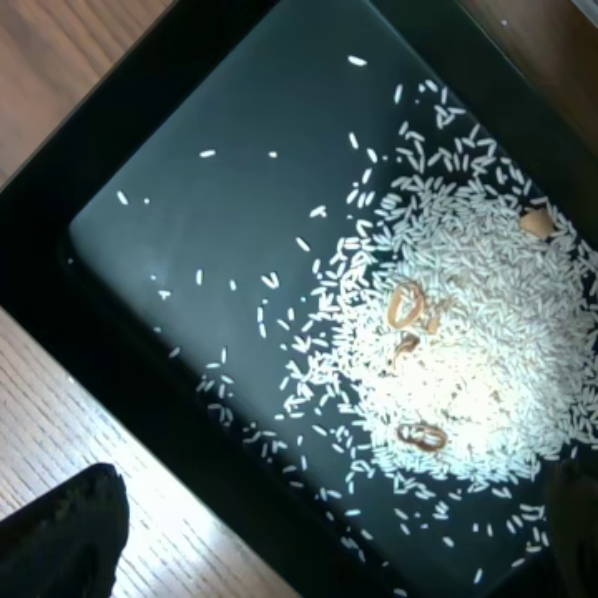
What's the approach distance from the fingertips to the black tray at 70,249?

Still 14.4cm.

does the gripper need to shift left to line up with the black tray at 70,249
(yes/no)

Yes

